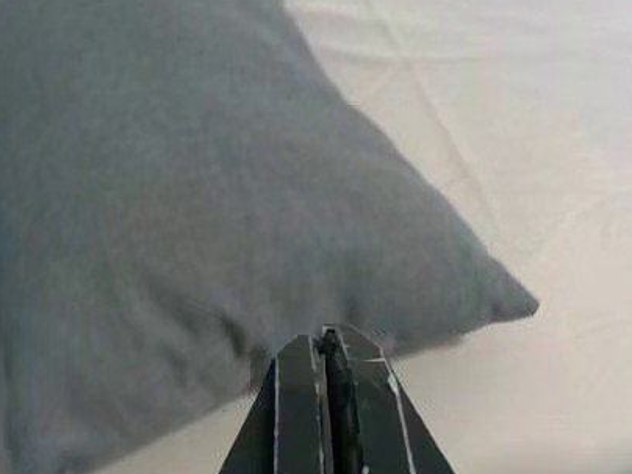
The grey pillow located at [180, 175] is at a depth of 11.6 in.
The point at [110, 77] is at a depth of 13.3 in.
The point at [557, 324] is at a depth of 14.4 in.
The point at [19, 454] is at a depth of 10.7 in.
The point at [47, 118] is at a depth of 13.2 in.
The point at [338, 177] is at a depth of 12.2 in.
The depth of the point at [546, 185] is 16.2 in.
